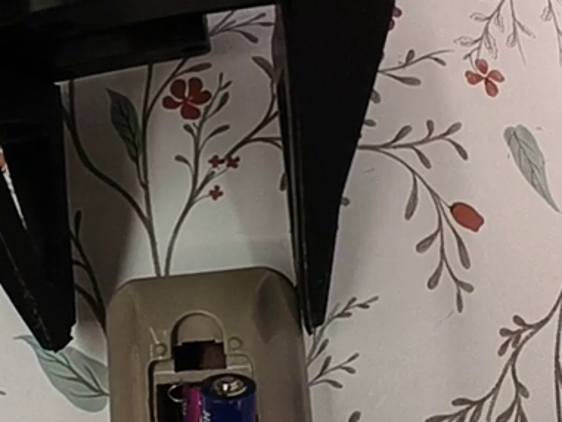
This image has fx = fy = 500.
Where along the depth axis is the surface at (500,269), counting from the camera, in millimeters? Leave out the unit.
141
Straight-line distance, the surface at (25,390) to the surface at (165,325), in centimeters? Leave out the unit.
5.4
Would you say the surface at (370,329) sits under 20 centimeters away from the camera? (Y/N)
Y.
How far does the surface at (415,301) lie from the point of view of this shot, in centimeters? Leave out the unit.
13.7
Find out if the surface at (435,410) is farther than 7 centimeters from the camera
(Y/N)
Y.
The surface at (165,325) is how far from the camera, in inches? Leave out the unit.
4.5
